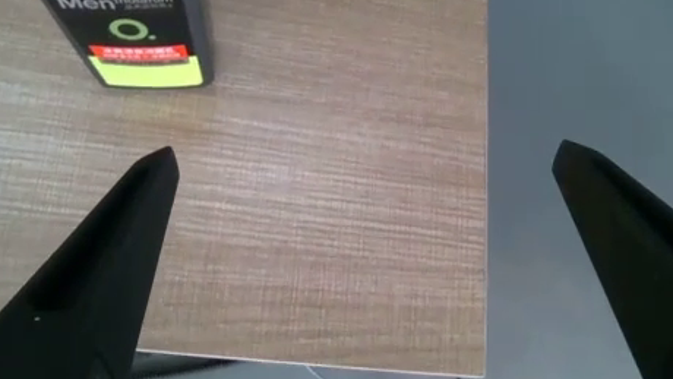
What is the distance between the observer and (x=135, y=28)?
0.674ft

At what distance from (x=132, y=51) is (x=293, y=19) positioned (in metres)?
0.095

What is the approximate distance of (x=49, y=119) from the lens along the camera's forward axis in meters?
0.246

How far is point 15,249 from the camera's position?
232 mm

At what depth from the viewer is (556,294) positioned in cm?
104.0

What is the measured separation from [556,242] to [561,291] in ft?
0.349

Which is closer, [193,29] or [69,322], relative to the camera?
[69,322]

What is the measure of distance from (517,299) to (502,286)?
0.042 metres

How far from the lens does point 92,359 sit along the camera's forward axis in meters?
0.074

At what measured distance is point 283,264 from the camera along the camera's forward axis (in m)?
0.247

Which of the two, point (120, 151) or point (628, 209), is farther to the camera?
point (120, 151)

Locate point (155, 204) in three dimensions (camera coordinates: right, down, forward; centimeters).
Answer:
(-4.0, 0.3, 10.6)

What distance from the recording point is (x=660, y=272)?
0.085m

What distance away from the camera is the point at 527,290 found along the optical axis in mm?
1031

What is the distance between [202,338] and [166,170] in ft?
0.468

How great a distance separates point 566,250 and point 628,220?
1072 mm

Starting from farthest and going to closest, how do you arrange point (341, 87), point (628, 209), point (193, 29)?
point (341, 87), point (193, 29), point (628, 209)

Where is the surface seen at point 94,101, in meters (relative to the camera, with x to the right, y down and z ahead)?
(-0.129, -0.047, 0.251)

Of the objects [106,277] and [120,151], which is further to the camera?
[120,151]

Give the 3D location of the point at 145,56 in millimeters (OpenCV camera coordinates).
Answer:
(-91, -63, 226)

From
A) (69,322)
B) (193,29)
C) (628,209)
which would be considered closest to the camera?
(69,322)

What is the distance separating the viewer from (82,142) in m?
0.247

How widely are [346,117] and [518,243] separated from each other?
0.880m
